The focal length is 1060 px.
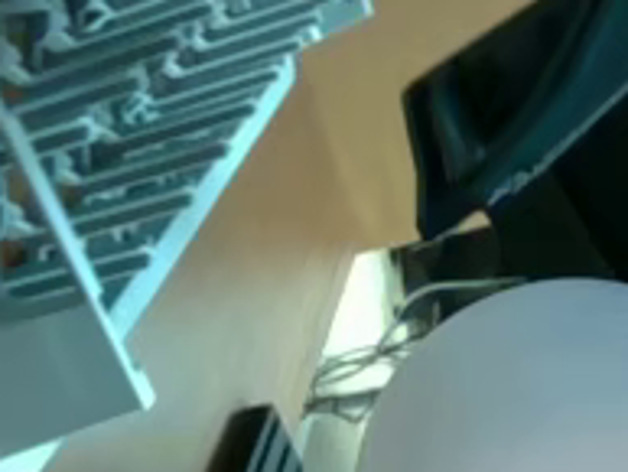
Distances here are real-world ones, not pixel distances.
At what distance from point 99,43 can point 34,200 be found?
22.3 centimetres

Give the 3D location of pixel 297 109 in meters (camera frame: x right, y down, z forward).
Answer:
(-0.014, -0.105, 0.894)

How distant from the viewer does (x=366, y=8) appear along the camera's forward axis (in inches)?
30.45

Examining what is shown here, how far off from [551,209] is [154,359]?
36.5 cm

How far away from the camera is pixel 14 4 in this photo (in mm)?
488

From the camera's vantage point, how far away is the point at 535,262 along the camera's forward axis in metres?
0.25

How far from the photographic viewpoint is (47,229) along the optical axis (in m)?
0.33

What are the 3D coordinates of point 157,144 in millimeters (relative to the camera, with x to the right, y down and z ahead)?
(-80, -46, 548)

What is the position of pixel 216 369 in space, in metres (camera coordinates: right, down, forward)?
(-0.059, 0.082, 0.640)

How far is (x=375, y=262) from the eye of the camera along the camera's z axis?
1.02 metres

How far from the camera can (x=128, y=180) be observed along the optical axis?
19.99 inches

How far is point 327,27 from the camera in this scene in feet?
2.55

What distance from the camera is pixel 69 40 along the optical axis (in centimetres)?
53.0

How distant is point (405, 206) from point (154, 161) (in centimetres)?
48.5

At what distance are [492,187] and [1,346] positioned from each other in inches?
9.05

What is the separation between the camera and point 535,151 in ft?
0.59
